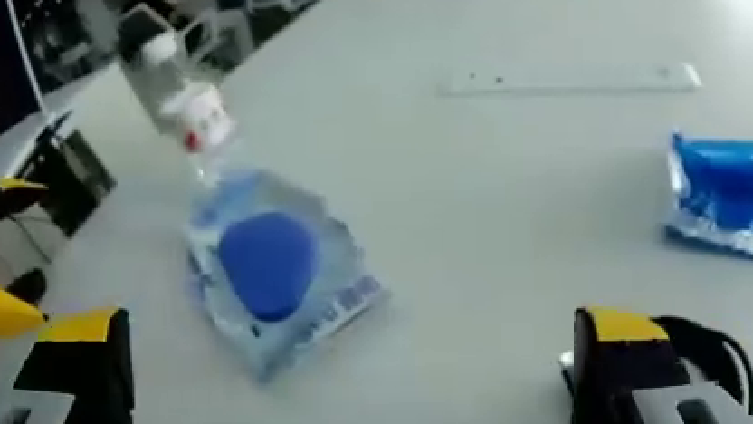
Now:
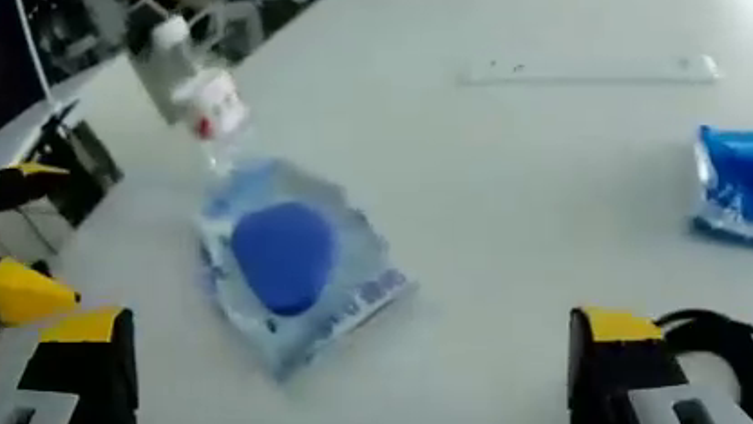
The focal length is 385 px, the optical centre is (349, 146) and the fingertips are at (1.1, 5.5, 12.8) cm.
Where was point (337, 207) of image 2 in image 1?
[318, 217]
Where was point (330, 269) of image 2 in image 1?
[310, 277]
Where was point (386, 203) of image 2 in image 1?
[369, 213]
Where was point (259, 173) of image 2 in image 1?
[245, 183]
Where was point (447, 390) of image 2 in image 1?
[422, 393]
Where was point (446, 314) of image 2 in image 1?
[422, 321]
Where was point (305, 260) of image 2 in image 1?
[286, 268]
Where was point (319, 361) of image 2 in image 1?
[301, 364]
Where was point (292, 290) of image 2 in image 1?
[274, 298]
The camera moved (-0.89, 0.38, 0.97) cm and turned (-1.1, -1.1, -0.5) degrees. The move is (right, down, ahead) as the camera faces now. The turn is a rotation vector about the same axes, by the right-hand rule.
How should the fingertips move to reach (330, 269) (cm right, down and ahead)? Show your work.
In image 1: (310, 277)
Lens distortion: too large to triangulate
Estimated depth ~ 24.8 cm
Right of the camera ~ -1.3 cm
Down from the camera ~ 8.2 cm
From the fingertips = (right, down, depth) - fingertips = (-1.3, 8.2, 24.8) - (1.1, 5.5, 12.8) = (-2.4, 2.7, 12.0) cm
Would the fingertips close on that exact spot? no
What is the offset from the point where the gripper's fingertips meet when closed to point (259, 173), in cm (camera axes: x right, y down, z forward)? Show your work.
In image 1: (245, 183)
Lens distortion: small
With the camera's turn undone = (245, 183) rotated by (1.1, 1.1, 0.5) degrees = (253, 175)
Shift in x = 253 - 259 = -6 px, too small to triangulate
Estimated depth ~ 34.5 cm
Right of the camera = (x - centre x) * depth / focal length = (259 - 349) * 34.5 / 385 = -8.1 cm
Down from the camera = (y - centre y) * depth / focal length = (173 - 146) * 34.5 / 385 = 2.4 cm
From the fingertips = (right, down, depth) - fingertips = (-8.1, 2.4, 34.5) - (1.1, 5.5, 12.8) = (-9.2, -3.1, 21.7) cm
Would the fingertips close on that exact spot? no
